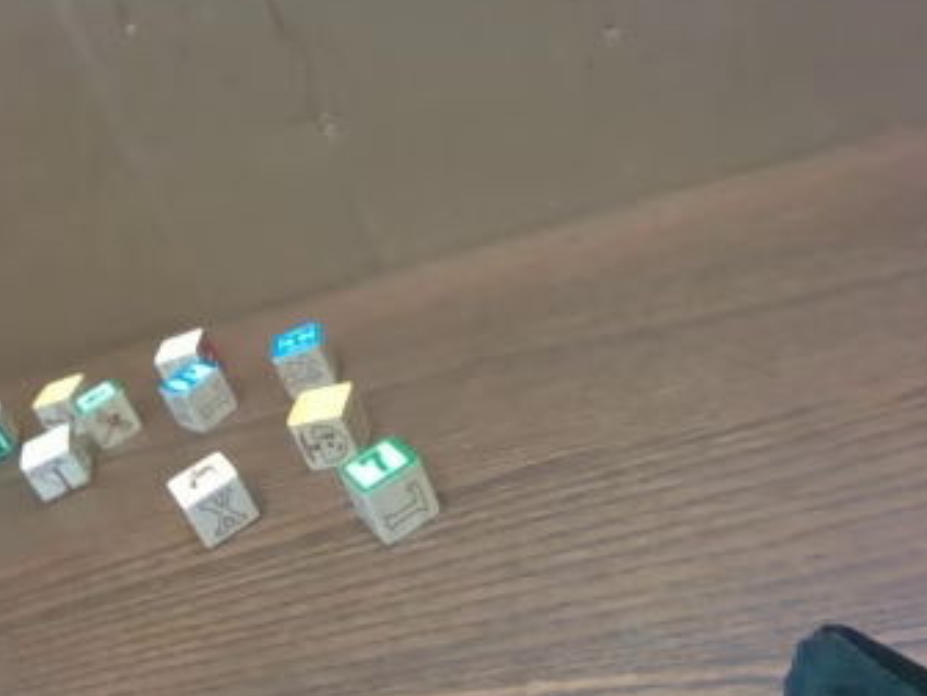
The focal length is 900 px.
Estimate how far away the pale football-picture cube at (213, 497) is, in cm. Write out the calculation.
True size ~ 3.8 cm
Edge pixels: (194, 467), (235, 532)
Size in pixels = sqrt((235 - 194)**2 + (532 - 467)**2) = 77 px
Depth = focal length * true size / size in pixels = 900 * 3.8 / 77 = 44.4 cm
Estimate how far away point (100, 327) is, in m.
0.729
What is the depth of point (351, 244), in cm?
64.9
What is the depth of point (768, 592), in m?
0.300
